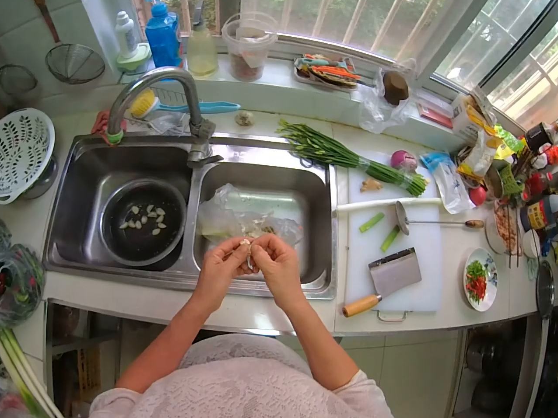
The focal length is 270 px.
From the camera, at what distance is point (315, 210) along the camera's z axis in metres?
0.812

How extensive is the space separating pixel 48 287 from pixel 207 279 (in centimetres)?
50.8

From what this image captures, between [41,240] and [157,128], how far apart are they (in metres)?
0.455

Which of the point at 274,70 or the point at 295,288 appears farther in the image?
the point at 274,70

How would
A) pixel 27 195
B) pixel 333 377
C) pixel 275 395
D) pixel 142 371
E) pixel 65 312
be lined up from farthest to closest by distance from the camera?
pixel 65 312 → pixel 27 195 → pixel 333 377 → pixel 142 371 → pixel 275 395

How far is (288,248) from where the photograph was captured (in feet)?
1.353

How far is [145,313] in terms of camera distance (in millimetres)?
539

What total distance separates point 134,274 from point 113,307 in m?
0.100

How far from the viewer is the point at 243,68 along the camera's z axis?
2.002 ft

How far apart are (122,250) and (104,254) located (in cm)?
6.3

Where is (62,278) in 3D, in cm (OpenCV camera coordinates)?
(-54.5, 16.2, 50.4)

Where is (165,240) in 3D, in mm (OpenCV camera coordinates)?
(-342, 91, 762)

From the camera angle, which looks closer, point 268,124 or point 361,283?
point 361,283

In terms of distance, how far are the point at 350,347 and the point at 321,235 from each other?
2.830ft

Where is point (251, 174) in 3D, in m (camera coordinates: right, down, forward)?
(-0.078, -0.102, 0.781)

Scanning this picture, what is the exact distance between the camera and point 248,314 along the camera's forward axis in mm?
605

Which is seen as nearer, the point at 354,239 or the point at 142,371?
the point at 142,371

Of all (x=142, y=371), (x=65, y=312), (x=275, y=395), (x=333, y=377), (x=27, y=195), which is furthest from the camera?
(x=65, y=312)

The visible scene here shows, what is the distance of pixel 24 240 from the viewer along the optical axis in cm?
48.4

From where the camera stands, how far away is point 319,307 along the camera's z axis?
2.010 feet

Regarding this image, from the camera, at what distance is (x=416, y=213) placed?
711mm

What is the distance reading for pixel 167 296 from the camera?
0.557 metres

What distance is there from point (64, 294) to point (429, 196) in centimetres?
105.9
